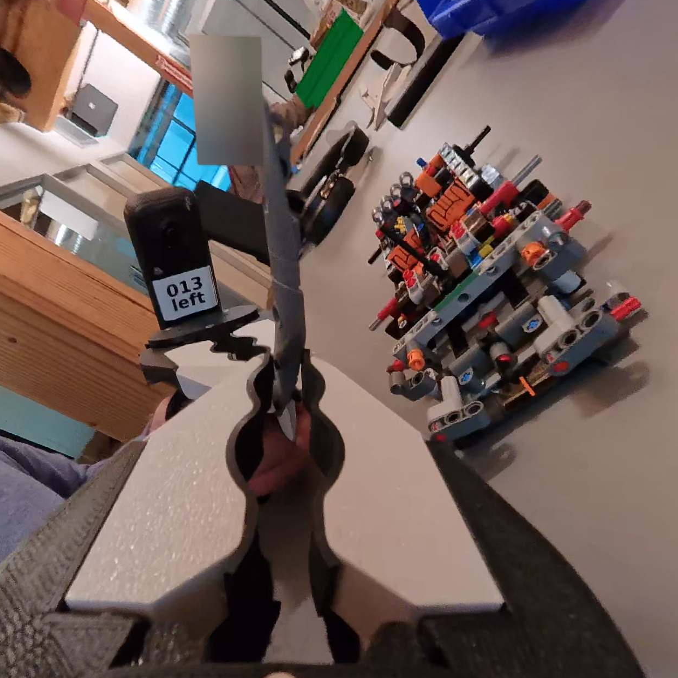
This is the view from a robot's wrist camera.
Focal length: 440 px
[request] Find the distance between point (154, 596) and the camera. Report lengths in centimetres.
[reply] about 5.6 cm
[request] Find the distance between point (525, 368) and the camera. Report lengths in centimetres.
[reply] about 18.2 cm
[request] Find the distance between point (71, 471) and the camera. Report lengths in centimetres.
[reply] about 37.5 cm
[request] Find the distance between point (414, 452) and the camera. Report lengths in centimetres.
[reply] about 9.1 cm
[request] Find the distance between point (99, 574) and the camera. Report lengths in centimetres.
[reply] about 5.8 cm
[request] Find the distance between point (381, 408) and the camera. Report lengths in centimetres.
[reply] about 10.5 cm
